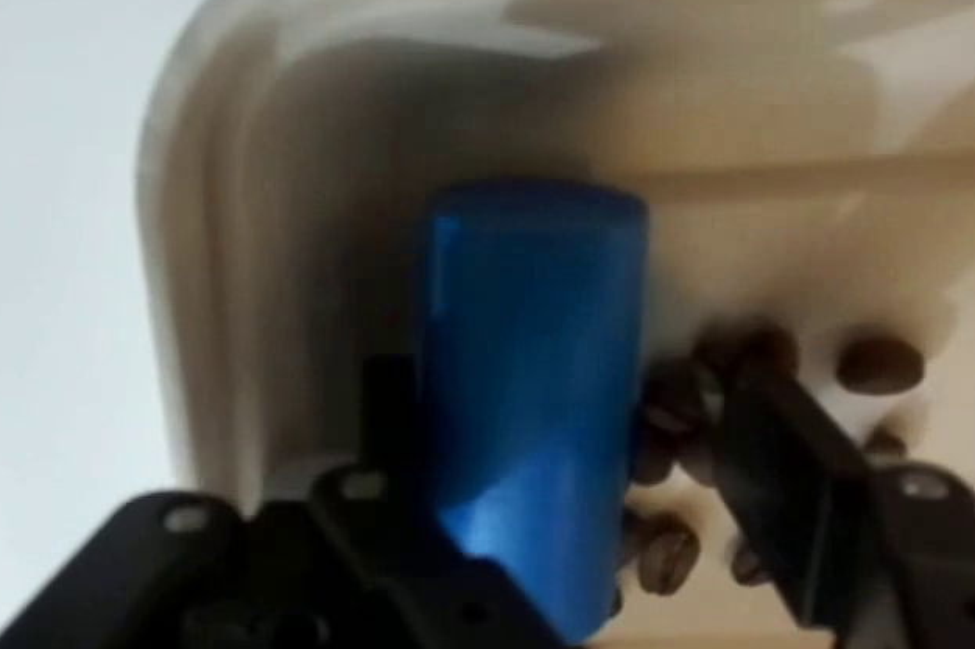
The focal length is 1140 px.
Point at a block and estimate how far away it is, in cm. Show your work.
Position in the image: (533, 347)
Endpoints: (423, 404), (632, 416)
Apparent span = sqrt((632 - 423)^2 + (416 - 404)^2) = 209 px
Actual span ≈ 2.8 cm
Depth = focal length * actual span / apparent span = 1140 * 2.8 / 209 = 15.3 cm
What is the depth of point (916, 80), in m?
0.15
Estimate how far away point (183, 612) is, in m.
0.11
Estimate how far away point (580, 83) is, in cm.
15.3
